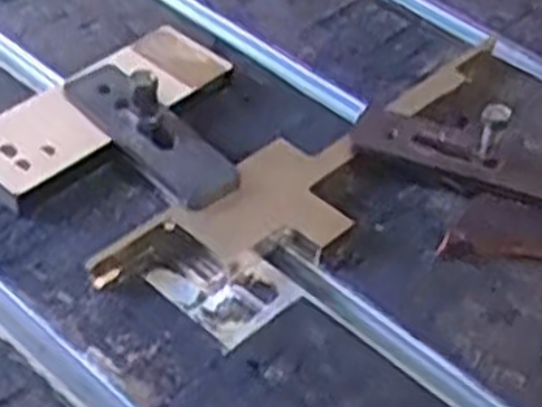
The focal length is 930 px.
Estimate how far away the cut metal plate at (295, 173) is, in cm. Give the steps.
Endpoints: (86, 264), (488, 73)
Actual size ≈ 20.2 cm
Apparent size = √((488 - 86)² + (264 - 73)²) = 445 px
Distance from the camera = focal length · actual size / apparent size = 930 · 20.2 / 445 = 42.2 cm
